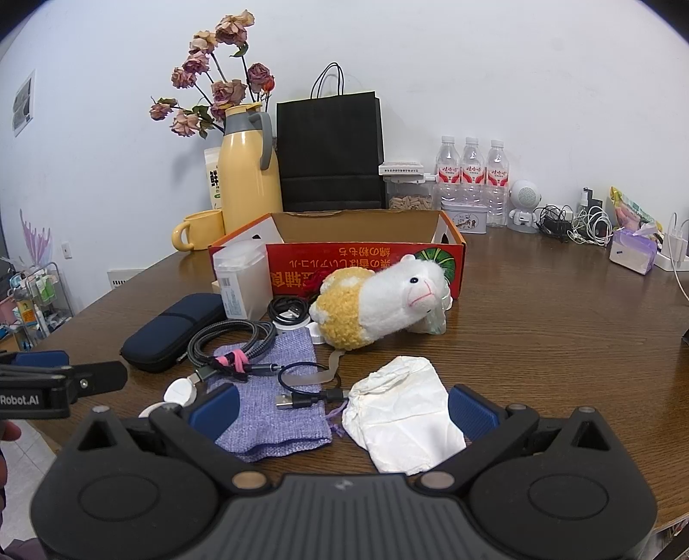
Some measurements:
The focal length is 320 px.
<question>To bring the yellow jug horizontally closer to the yellow plush toy, is moving it rightward in the image the wrong way?</question>
<answer>no</answer>
<question>Were this image turned on its side counterclockwise, would the yellow mug be shown above or below the yellow plush toy?</question>
<answer>below</answer>
<question>In a depth map where nearer surfaces are rendered brighter, which of the yellow plush toy or the yellow mug would appear darker?</question>
<answer>the yellow mug</answer>
<question>Which direction should the yellow mug be pushed, toward the camera or away from the camera, so it ends up the same distance from the lens as the yellow plush toy?</question>
<answer>toward the camera</answer>
<question>To push the yellow mug off the farther of the photo's left and right edges, which side of it do I poke, left or right?</question>
<answer>left</answer>
